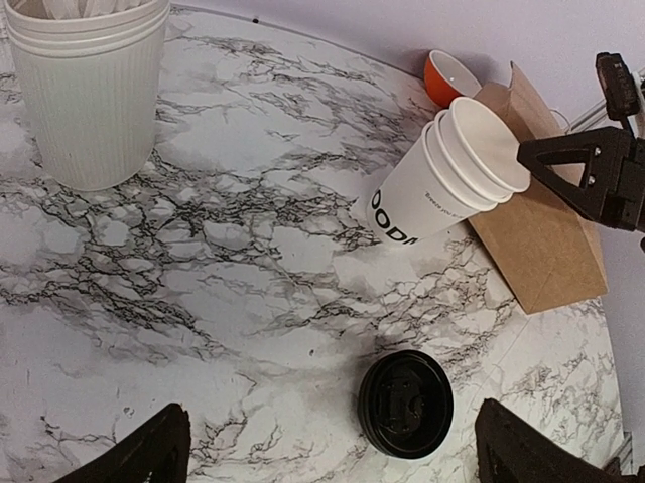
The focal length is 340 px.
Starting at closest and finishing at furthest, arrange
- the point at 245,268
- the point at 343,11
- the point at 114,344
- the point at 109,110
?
1. the point at 109,110
2. the point at 114,344
3. the point at 245,268
4. the point at 343,11

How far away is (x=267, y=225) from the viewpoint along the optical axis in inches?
11.22

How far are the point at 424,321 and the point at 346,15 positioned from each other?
44.6 centimetres

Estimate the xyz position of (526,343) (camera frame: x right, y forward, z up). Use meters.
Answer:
(0.256, 0.379, -0.124)

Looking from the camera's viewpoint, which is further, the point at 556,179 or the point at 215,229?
the point at 215,229

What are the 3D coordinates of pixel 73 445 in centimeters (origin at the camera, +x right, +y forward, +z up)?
(-16.8, 15.4, -13.0)

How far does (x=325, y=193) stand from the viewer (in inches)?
12.82

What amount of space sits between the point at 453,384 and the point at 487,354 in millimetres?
67

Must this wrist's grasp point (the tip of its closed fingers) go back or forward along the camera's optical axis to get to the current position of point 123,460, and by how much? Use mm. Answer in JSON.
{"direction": "back", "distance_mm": 34}

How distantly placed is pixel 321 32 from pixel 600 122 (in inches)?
27.19

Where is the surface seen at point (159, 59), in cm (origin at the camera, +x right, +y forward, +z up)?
(-11.3, 18.5, 12.6)

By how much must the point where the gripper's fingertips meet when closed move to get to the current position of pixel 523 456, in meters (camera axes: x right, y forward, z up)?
(0.046, -0.031, 0.003)

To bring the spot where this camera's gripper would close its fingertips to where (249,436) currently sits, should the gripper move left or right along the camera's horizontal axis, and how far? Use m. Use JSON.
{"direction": "left", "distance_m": 0.057}

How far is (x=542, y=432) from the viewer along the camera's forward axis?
1.102 ft

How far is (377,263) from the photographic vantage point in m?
0.320

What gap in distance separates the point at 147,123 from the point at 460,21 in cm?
49.7

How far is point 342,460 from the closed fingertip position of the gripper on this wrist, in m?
0.178

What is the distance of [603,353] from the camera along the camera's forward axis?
0.483m

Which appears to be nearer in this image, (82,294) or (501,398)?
(82,294)

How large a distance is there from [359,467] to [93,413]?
0.202 m

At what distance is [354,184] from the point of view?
0.348 meters

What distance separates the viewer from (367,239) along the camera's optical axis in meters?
0.326

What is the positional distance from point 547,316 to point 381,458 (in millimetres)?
342

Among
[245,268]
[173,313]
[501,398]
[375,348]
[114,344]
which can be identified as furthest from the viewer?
[501,398]

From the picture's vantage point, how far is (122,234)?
0.741 feet

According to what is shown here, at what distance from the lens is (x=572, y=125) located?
0.663m

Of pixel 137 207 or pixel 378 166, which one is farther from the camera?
pixel 378 166
